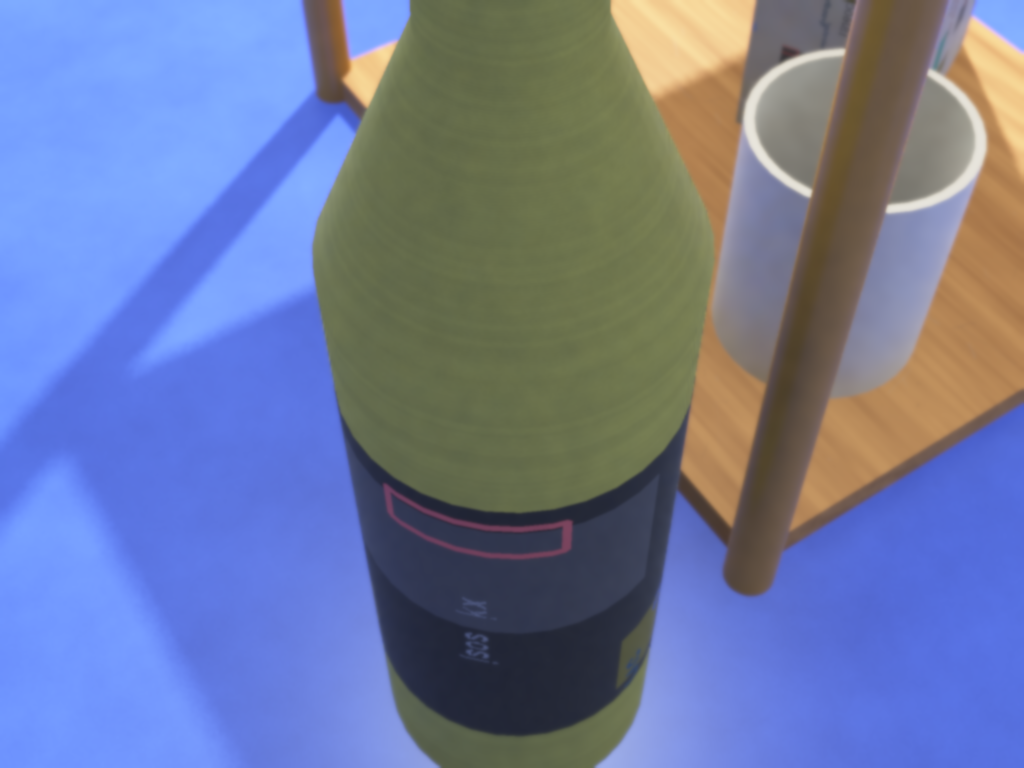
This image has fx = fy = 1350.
* **depth to the point at (412, 285) (cm):** 23
* **the point at (663, 18) range from camera (cm):** 57
* **dist the point at (663, 18) to the point at (319, 30) (cm):** 15
* **the point at (451, 137) depth from viewpoint (cm):** 21
